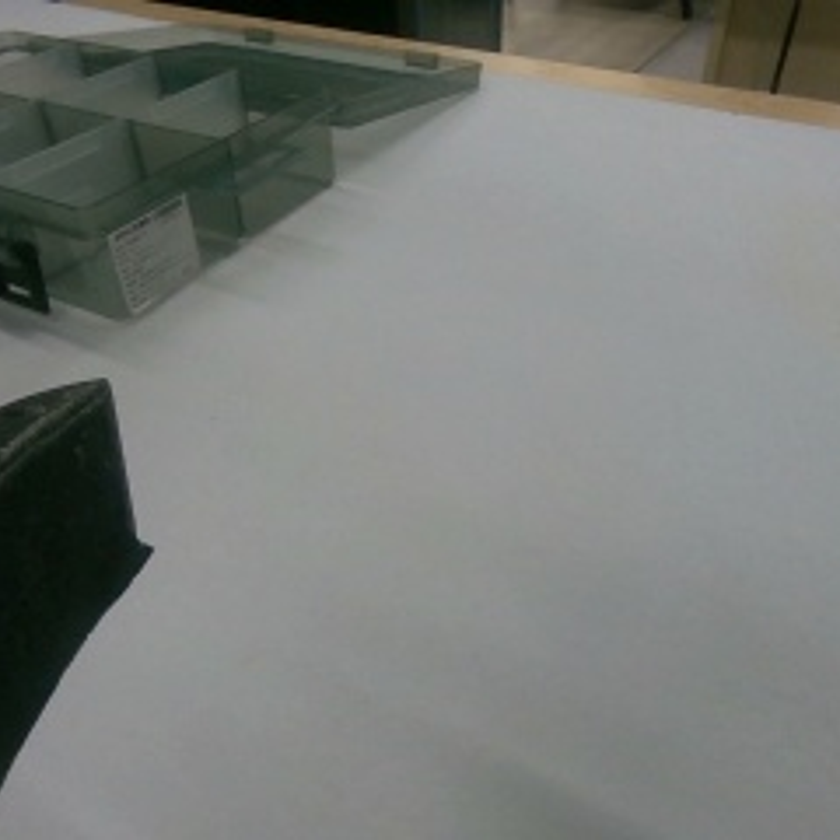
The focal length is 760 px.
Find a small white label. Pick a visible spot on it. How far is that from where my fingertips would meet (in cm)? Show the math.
Where the fingertips would meet: at (507, 464), depth ≈ 11.2 cm
Small white label: at (152, 246), depth ≈ 24.7 cm
Ahead = object depth − fingertip depth = 24.7 − 11.2 = 13.5 cm
Right of the fingertips ≈ -10.5 cm
Down from the fingertips ≈ -6.3 cm
Total distance = √(ahead² + right² + down²) = √(13.5² + (-10.5)² + (-6.3)²) = 18.2 cm
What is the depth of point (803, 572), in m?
0.173
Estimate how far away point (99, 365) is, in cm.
23.7
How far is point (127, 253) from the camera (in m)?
0.238
